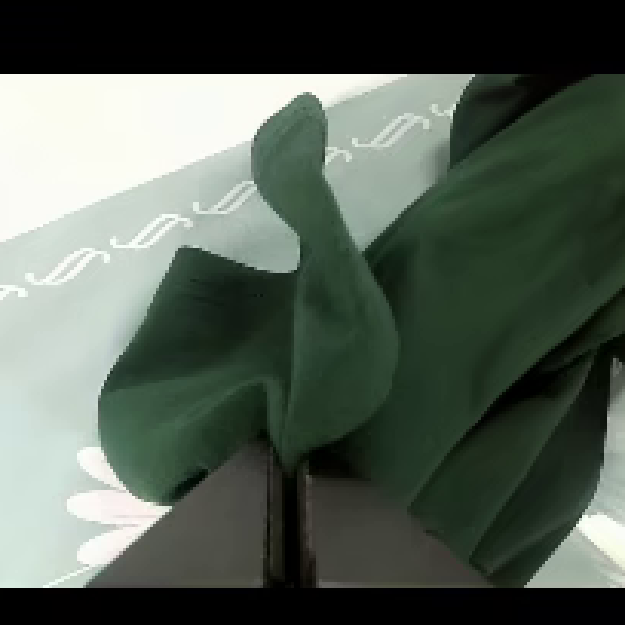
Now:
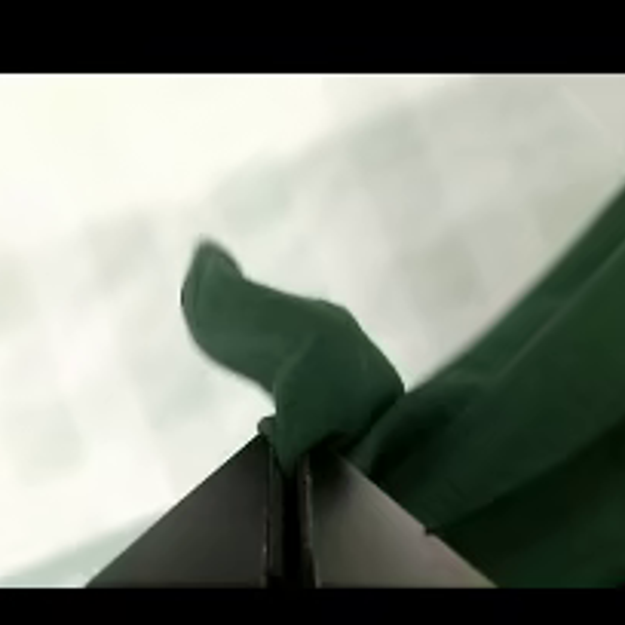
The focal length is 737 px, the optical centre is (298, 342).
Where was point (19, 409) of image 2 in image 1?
out of view
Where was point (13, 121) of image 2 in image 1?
out of view
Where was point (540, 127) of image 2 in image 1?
out of view
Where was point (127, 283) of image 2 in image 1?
out of view
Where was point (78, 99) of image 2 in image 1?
out of view
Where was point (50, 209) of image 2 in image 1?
out of view
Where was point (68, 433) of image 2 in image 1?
out of view
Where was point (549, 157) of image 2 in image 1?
out of view
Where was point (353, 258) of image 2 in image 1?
out of view
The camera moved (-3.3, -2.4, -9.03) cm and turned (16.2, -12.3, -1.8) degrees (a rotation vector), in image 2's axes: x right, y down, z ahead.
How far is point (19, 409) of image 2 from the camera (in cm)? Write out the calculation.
Match in image 1: out of view, so can't triangulate
Estimated depth ≈ 40.5 cm
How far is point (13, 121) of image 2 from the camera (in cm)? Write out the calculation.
Match in image 1: out of view, so can't triangulate
Estimated depth ≈ 42.1 cm
